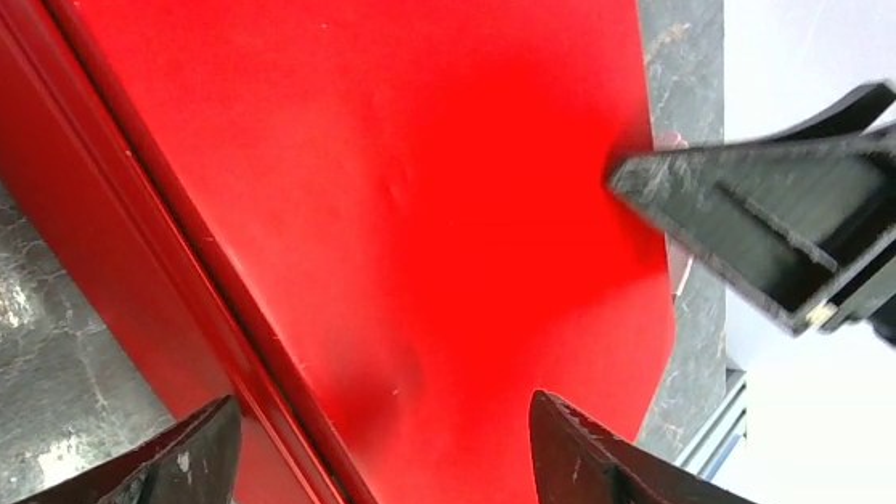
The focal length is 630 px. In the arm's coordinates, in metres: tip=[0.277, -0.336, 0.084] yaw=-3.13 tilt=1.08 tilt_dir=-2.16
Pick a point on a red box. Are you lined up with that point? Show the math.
Red box: at (312, 166)
Spot straight below the gripper: (384, 411)
Error right in the image ≈ -0.023 m
Error up in the image ≈ 0.053 m
Image right, in the arm's axes = (cos(yaw), sin(yaw)) = (cos(-3.13), sin(-3.13)) = (-1.000, -0.012)
Image up, in the arm's axes = (-sin(yaw), cos(yaw)) = (0.012, -1.000)
Move = error right · image right + error up · image up = -0.023 · (-1.000, -0.012) + 0.053 · (0.012, -1.000) = (0.024, -0.053) m
Target = tip + move = (0.277, -0.336) + (0.024, -0.053) = (0.301, -0.389) m
Distance to move = √(0.024² + (-0.053)²) = 0.058 m
Lined up (within 0.02 m)? 0.058 ≥ 0.02, so no
